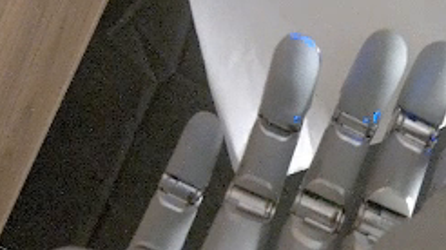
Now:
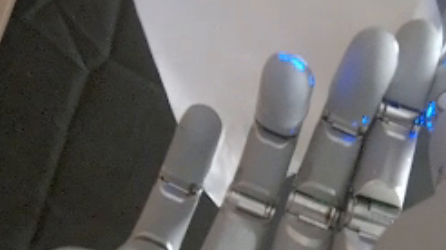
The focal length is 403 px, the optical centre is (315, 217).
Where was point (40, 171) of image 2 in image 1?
[106, 171]
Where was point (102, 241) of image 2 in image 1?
hidden
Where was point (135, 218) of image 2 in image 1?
hidden
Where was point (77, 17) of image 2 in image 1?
[150, 35]
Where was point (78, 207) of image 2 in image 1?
[136, 207]
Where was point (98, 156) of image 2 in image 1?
[157, 161]
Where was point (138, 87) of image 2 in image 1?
[198, 100]
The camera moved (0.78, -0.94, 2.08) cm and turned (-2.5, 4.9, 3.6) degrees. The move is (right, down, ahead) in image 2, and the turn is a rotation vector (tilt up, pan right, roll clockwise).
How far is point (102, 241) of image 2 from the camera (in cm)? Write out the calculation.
Same point in image 1: hidden, so can't triangulate
Depth ≈ 63.2 cm
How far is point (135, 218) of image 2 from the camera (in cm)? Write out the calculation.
Same point in image 1: hidden, so can't triangulate
Depth ≈ 62.6 cm
